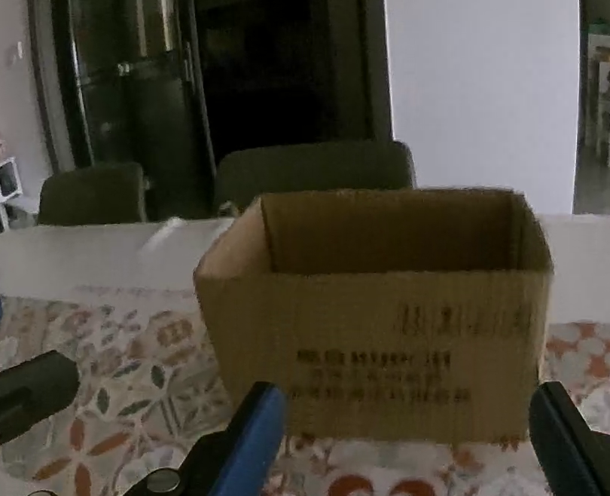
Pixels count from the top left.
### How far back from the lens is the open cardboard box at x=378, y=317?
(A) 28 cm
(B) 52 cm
(A)

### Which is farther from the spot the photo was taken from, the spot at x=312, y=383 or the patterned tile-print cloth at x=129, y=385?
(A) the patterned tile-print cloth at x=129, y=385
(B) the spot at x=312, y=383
(A)

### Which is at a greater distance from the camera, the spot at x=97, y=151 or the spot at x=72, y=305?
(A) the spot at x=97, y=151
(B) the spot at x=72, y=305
(A)

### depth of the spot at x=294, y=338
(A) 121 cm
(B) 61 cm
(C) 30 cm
(C)

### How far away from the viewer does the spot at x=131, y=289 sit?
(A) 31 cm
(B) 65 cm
(B)

